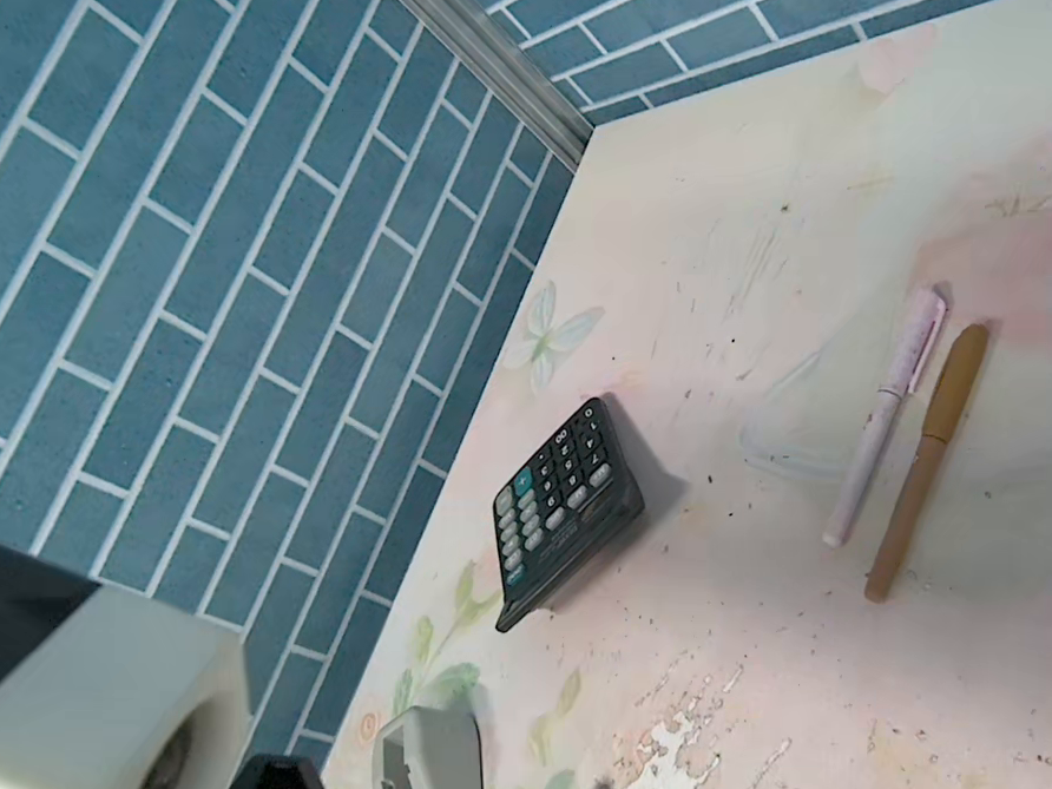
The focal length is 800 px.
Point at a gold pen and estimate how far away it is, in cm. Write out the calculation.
Pixel: (968, 348)
Endpoints: (870, 599), (978, 324)
Size in the image = sqrt((978 - 870)^2 + (599 - 324)^2) = 295 px
Real size: about 14.0 cm
Distance = focal length * real size / size in the image = 800 * 14.0 / 295 = 38.0 cm
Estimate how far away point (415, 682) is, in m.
0.623
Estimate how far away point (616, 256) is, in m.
0.656
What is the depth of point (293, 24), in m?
0.637
